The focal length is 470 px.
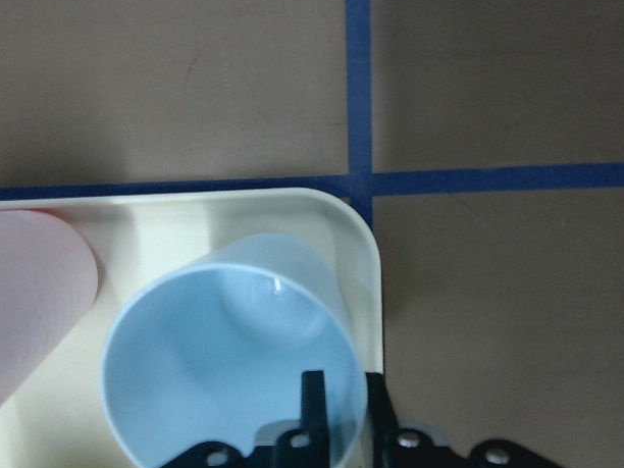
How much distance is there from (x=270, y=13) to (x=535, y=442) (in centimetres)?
22.6

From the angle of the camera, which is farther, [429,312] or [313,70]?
[429,312]

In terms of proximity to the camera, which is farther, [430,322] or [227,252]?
[430,322]

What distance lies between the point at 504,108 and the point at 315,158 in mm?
79

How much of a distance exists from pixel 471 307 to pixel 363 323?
0.159ft

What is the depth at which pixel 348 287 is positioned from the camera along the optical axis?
0.209 metres

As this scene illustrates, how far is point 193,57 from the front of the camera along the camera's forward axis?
19.3 centimetres

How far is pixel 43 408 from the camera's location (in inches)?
9.32

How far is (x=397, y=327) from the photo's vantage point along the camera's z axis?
215 millimetres

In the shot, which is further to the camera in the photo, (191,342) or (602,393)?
(602,393)

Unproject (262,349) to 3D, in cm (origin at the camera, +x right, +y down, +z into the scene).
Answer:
(-2.1, 4.9, 19.9)

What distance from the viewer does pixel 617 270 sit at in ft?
0.663

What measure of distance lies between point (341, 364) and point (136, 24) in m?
0.157

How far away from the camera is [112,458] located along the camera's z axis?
241 mm

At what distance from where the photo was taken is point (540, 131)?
0.626ft

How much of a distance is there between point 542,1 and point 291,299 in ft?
0.507

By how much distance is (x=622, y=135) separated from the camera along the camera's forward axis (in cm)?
18.9

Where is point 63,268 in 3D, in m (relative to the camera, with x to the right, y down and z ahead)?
(-0.098, 0.014, 0.186)

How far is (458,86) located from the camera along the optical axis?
189mm

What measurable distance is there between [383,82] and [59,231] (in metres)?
0.147

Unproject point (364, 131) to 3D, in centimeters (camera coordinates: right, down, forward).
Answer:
(2.2, -4.3, 19.6)
